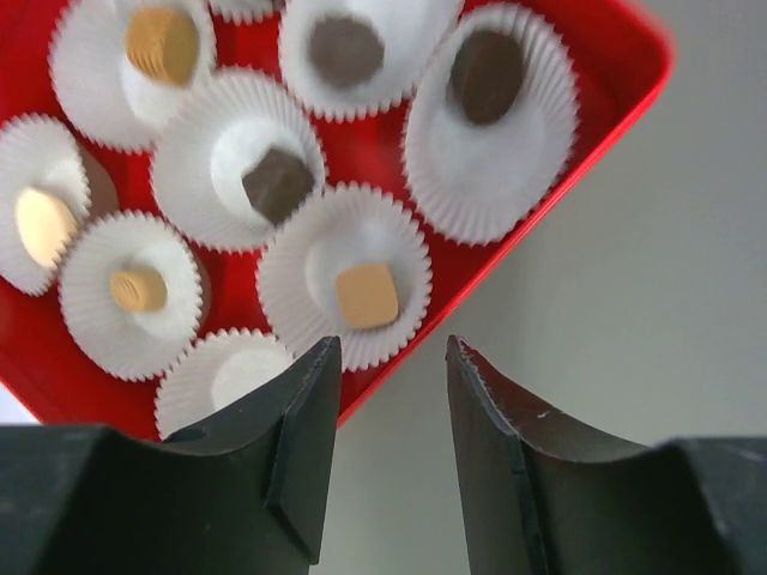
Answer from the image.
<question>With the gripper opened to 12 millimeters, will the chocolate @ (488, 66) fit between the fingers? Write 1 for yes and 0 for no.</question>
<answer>0</answer>
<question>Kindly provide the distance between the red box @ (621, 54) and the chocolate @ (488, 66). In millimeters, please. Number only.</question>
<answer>45</answer>
